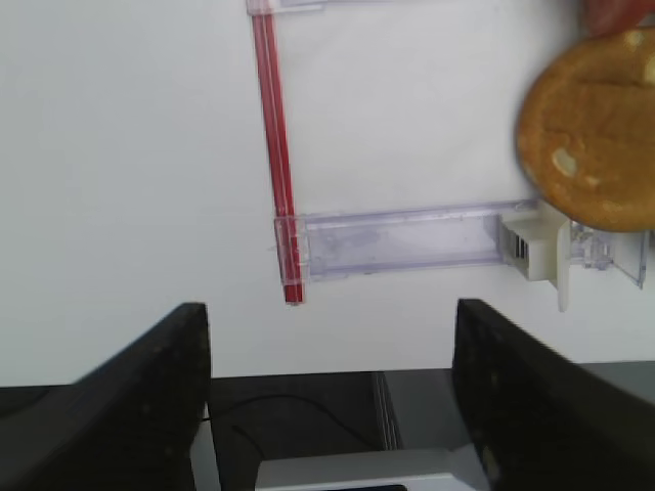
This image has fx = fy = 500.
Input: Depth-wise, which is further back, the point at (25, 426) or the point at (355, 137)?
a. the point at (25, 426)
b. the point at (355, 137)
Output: b
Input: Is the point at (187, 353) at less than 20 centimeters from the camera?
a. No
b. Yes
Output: b
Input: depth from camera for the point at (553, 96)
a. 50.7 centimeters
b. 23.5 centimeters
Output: b
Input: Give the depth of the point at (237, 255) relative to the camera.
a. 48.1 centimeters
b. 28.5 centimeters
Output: b
